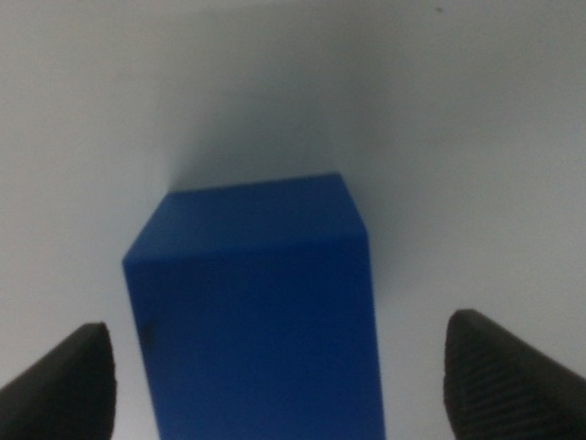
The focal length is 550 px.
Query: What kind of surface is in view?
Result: A plain, pale grey-white surface.
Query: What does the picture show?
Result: A blurry close-up of a blue block on a pale surface, with dark gripper fingertips at the lower left and right edges.
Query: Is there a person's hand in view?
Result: No, there isn't.
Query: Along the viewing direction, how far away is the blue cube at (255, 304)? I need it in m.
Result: 0.12 meters
